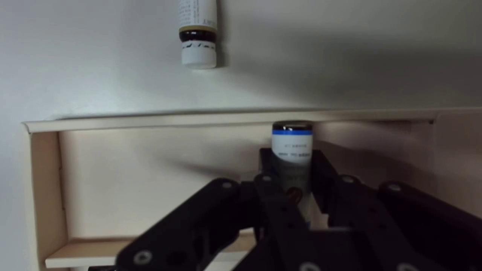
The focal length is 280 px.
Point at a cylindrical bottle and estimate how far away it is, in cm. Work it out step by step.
Pixel: (203, 27)
Edge pixels: (179, 34), (216, 34)
Size in the image = 216 - 179 = 37 px
Real size ≈ 2.2 cm
Depth = focal length * real size / size in the image = 280 * 2.2 / 37 = 16.6 cm
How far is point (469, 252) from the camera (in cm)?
9.3
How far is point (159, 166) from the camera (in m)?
0.18
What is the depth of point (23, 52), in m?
0.18
